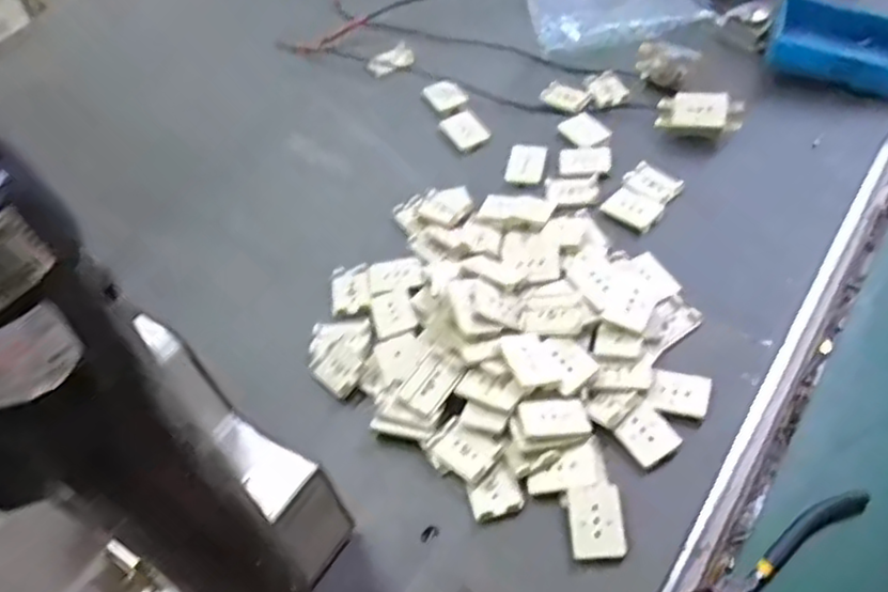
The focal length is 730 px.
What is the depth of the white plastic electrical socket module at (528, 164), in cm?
55.9
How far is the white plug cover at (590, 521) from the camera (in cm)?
38.9
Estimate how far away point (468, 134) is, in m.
0.590
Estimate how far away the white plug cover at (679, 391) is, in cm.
43.2
